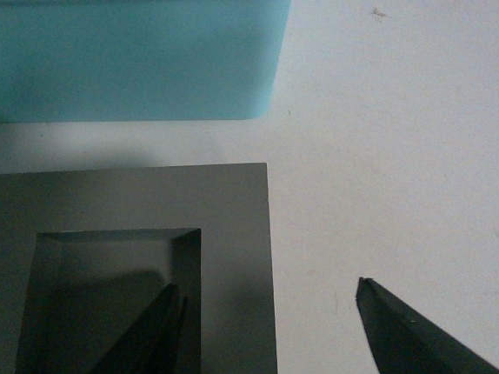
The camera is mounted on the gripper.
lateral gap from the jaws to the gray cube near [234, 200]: 0.5 centimeters to the left.
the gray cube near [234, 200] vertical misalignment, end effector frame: 2.3 centimeters up.
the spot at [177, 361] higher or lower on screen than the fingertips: Lower.
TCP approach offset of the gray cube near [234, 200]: 1.2 centimeters.
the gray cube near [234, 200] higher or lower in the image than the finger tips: Higher.
